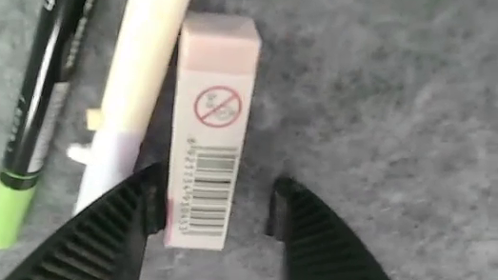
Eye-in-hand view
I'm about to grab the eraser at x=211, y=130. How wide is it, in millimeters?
16 mm
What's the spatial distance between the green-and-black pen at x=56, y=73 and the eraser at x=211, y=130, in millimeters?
37 mm
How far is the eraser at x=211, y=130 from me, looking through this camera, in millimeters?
92 mm
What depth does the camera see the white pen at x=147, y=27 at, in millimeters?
91 mm
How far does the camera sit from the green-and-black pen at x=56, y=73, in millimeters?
98 mm
